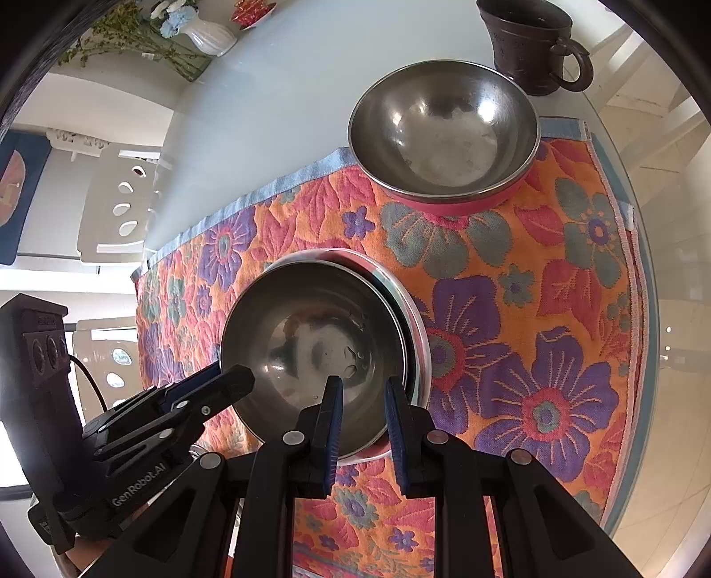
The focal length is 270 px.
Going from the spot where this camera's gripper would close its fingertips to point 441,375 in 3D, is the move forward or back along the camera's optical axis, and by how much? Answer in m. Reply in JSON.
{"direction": "forward", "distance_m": 0.054}

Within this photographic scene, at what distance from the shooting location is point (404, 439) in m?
0.08

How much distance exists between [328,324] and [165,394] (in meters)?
0.12

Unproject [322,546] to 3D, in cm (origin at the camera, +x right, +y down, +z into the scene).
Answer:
(-4.1, 27.0, 23.3)

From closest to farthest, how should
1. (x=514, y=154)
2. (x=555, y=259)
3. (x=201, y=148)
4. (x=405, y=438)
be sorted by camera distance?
(x=405, y=438) → (x=514, y=154) → (x=555, y=259) → (x=201, y=148)

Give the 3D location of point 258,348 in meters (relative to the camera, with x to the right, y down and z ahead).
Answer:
(-0.067, 0.022, 0.177)

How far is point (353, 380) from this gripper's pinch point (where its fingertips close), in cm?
2.8

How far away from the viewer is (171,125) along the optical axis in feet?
1.56

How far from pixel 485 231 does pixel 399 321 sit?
0.335 feet

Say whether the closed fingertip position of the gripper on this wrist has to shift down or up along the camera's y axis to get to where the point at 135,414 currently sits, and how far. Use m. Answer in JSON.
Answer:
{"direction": "down", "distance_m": 0.027}

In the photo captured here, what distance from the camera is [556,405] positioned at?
0.14 m

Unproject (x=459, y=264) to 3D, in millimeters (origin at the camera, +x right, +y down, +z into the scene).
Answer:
(70, -35, 177)

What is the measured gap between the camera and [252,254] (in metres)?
0.27

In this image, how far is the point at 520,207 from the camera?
0.16m

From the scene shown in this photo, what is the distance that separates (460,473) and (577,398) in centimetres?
14.6

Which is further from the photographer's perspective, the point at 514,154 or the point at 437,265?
the point at 437,265

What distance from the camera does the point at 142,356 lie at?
16.51 inches

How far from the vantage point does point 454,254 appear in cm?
17.9

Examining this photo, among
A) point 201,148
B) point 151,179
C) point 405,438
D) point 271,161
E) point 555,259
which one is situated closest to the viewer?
point 405,438

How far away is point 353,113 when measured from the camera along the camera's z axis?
0.479 ft

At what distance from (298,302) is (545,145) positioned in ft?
0.72

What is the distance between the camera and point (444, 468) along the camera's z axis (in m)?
0.06

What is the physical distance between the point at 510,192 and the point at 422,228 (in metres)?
0.07

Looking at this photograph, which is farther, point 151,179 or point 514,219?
point 151,179

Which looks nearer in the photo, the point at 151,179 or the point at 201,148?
the point at 201,148

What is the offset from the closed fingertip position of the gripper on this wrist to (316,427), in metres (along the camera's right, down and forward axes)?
(-0.015, 0.000, -0.045)

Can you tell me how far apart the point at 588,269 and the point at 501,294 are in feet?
0.23
